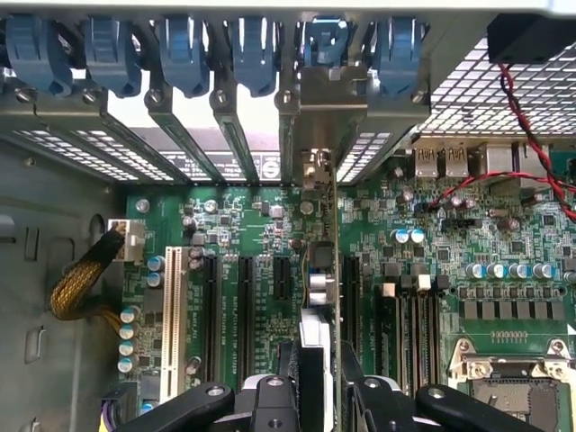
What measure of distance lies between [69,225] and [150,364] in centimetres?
9.3

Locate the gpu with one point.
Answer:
[318, 287]

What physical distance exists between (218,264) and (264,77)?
0.13m

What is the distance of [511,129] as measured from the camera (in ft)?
0.58

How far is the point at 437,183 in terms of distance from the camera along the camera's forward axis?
21.9 cm

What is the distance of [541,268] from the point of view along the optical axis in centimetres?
20.9

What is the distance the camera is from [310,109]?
109 mm

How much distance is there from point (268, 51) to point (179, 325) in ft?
0.52

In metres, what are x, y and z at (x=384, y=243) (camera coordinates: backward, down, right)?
(-0.217, 0.014, 0.060)

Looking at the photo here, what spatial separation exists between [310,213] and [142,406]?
5.82 inches

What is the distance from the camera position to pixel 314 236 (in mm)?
217

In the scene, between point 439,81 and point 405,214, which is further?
point 405,214

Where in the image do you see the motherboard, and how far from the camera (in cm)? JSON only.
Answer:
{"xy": [504, 226], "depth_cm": 21.1}

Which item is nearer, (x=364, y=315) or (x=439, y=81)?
(x=439, y=81)

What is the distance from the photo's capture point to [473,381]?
205 millimetres

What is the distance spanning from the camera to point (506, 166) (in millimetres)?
192

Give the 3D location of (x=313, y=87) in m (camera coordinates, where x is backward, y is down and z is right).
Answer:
(-0.109, -0.041, 0.008)

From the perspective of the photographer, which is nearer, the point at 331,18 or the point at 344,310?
the point at 331,18

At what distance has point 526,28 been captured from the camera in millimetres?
80
